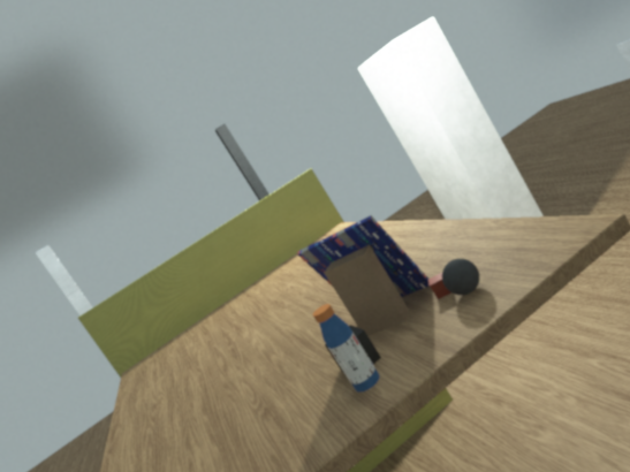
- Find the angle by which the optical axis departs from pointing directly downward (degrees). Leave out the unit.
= 80
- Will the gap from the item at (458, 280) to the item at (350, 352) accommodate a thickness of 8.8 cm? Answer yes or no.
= Yes.
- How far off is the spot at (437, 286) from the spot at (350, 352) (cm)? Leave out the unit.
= 23.2
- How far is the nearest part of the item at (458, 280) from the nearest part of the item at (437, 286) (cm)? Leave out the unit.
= 0.9
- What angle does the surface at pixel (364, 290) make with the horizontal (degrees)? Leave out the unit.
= 90
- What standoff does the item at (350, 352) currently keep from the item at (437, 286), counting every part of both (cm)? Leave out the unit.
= 19.1
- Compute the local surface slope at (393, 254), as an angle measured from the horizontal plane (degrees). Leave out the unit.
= 64
